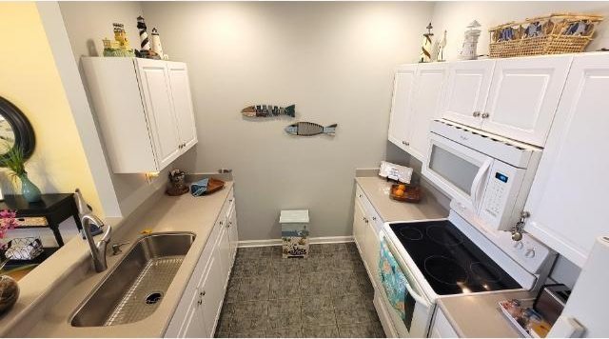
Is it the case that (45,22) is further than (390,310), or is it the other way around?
(390,310)

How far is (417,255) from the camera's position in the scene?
164cm

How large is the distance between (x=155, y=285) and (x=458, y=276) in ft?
6.24

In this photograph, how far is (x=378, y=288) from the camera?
2150mm

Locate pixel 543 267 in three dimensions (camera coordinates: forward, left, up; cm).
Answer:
(130, -119, -49)

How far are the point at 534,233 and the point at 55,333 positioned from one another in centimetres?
213

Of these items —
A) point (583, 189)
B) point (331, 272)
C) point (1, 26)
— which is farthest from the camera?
point (331, 272)

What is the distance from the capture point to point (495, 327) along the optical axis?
116 centimetres

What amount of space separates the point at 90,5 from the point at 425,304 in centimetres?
255

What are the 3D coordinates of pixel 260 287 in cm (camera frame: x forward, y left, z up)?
(255, 43, -115)

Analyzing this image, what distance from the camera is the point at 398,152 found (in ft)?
9.29

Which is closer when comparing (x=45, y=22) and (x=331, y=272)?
(x=45, y=22)

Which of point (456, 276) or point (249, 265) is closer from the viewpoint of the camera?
point (456, 276)

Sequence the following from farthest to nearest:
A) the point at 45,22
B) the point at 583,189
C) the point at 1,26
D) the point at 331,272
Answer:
the point at 331,272
the point at 1,26
the point at 45,22
the point at 583,189

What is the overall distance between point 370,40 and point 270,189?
1.79 meters

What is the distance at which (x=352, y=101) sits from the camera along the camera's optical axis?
263 cm

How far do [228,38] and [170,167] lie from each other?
136 cm

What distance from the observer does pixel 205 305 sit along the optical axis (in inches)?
70.2

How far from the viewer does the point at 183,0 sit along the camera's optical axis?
2.21m

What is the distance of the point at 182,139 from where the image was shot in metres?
2.17

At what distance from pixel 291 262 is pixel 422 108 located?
6.65ft

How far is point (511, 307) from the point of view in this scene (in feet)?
4.02

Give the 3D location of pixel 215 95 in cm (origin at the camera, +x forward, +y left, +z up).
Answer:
(250, 85, 70)
